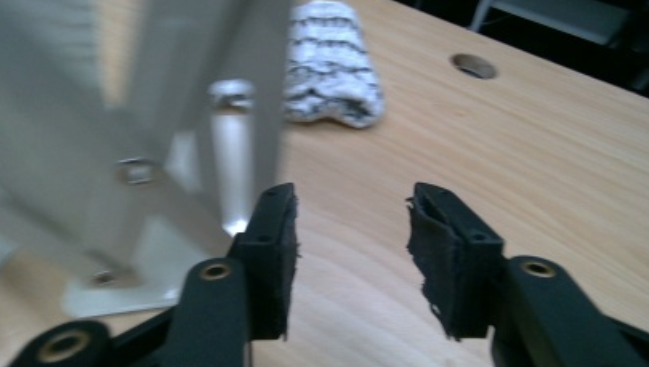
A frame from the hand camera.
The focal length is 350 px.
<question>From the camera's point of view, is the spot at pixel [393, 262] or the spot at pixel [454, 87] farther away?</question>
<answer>the spot at pixel [454, 87]</answer>
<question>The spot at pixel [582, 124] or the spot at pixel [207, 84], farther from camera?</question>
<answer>the spot at pixel [582, 124]</answer>
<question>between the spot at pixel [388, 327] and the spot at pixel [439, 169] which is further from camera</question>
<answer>the spot at pixel [439, 169]</answer>
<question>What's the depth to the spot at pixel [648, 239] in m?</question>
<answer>about 0.230 m</answer>
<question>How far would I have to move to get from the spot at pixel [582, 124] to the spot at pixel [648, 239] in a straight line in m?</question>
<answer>about 0.124 m</answer>
